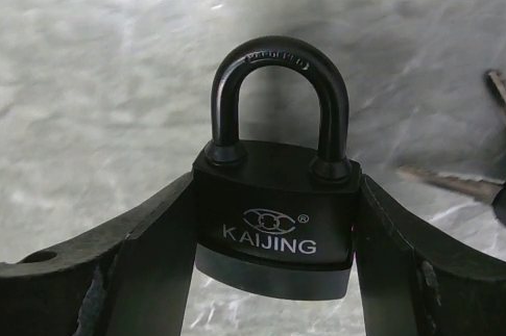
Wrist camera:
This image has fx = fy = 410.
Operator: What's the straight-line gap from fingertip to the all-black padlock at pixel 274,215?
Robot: That's about 1.0 in.
